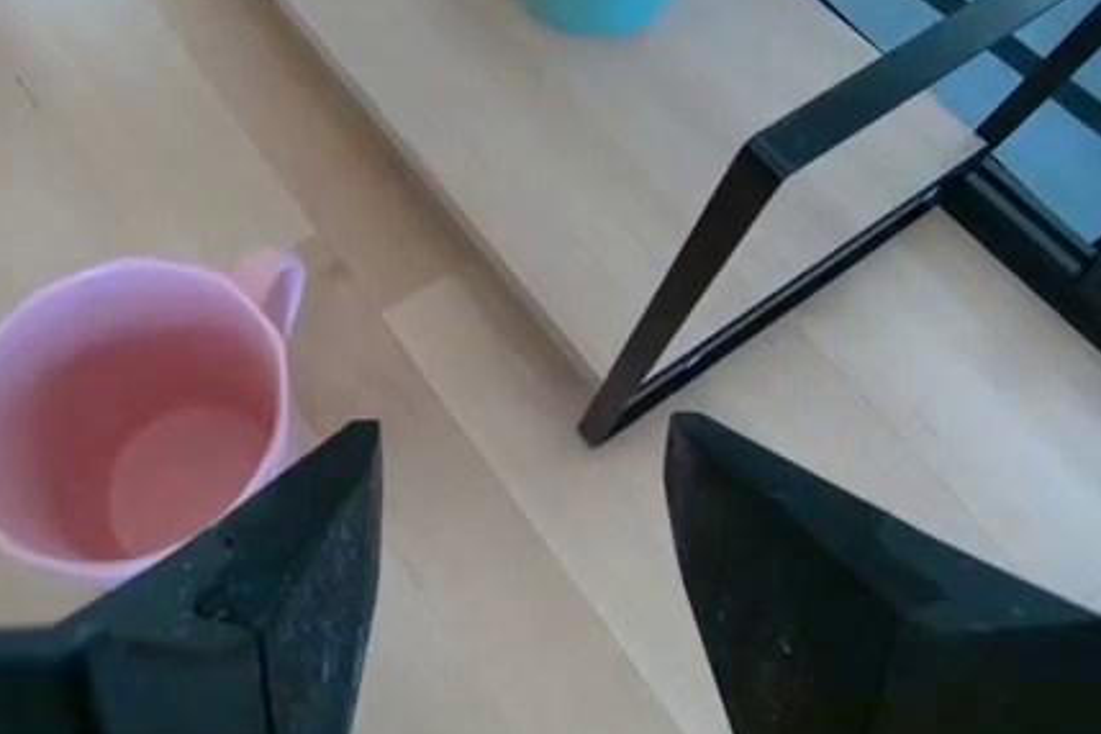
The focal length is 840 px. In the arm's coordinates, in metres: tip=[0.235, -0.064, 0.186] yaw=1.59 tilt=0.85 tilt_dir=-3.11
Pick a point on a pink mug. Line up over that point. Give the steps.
Pink mug: at (121, 414)
Where the gripper would land: (487, 658)
Gap right in the picture ≈ -0.129 m
Gap up in the picture ≈ 0.076 m
Picture right, in the arm's axes = (cos(yaw), sin(yaw)) = (cos(1.59), sin(1.59)) = (-0.019, 1.000)
Picture up, in the arm's axes = (-sin(yaw), cos(yaw)) = (-1.000, -0.019)
Move = gap right · picture right + gap up · picture up = -0.129 · (-0.019, 1.000) + 0.076 · (-1.000, -0.019) = (-0.074, -0.130) m
Goal = tip + move = (0.235, -0.064) + (-0.074, -0.130) = (0.161, -0.194) m
Distance to move = √((-0.074)² + (-0.130)²) = 0.150 m
Lined up before moving (within 0.02 m)? 0.150 ≥ 0.02, so no
